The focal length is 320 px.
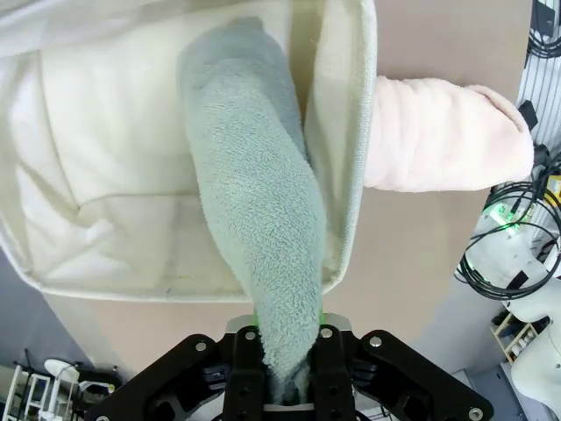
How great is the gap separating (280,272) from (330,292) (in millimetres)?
354

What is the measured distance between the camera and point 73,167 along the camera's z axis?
0.278 m

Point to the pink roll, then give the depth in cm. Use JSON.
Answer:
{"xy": [438, 132], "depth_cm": 23.6}

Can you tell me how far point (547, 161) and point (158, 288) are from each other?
0.757 metres

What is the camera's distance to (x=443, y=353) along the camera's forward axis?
284.7 centimetres

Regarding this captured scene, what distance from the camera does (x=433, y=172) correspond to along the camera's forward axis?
0.815 feet

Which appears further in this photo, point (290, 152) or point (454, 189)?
point (454, 189)

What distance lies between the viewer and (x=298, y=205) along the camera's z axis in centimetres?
13.6

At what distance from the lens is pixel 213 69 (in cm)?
18.4

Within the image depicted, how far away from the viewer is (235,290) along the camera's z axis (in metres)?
0.235

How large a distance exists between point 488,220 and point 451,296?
1935 mm

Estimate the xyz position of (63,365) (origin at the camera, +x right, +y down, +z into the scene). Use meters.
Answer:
(-1.796, 1.267, 1.995)

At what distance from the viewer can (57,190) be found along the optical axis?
0.892 ft

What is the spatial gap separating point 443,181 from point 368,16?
0.580 ft

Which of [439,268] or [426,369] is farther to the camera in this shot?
[439,268]

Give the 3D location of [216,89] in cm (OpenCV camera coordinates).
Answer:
(-3.6, -7.1, 17.2)

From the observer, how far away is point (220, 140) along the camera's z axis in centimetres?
15.4

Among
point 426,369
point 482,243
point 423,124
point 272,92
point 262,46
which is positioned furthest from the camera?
point 482,243
